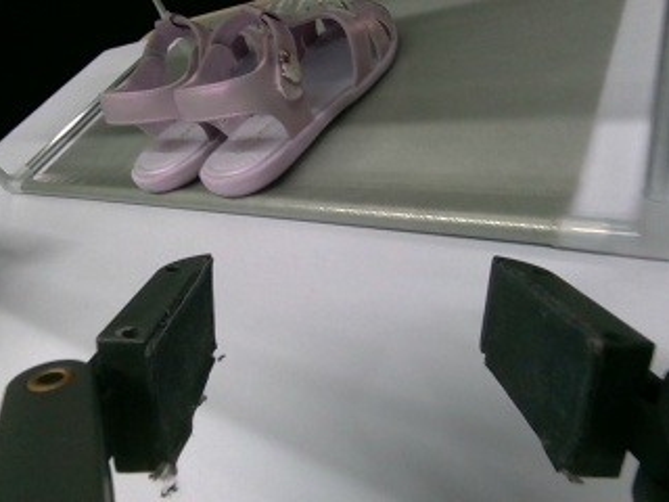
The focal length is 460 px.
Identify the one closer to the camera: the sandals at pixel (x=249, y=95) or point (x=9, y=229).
sandals at pixel (x=249, y=95)
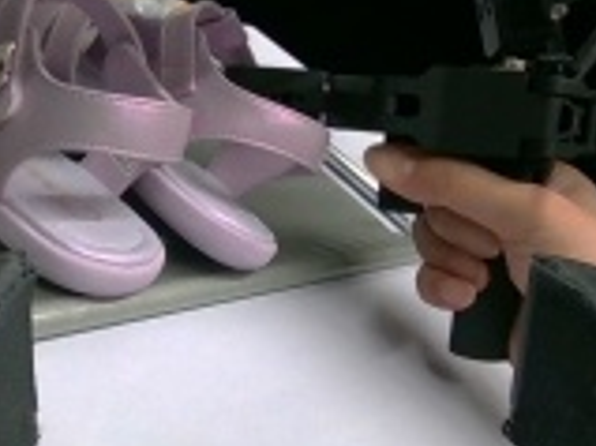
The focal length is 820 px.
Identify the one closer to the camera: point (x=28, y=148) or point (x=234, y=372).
point (x=28, y=148)
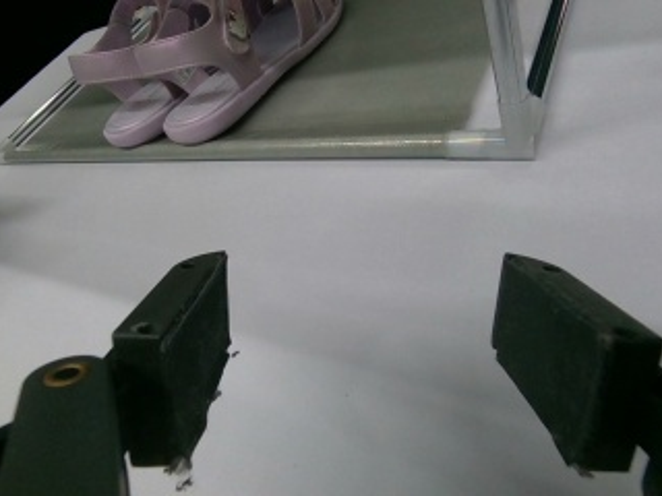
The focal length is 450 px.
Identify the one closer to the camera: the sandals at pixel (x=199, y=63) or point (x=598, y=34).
point (x=598, y=34)
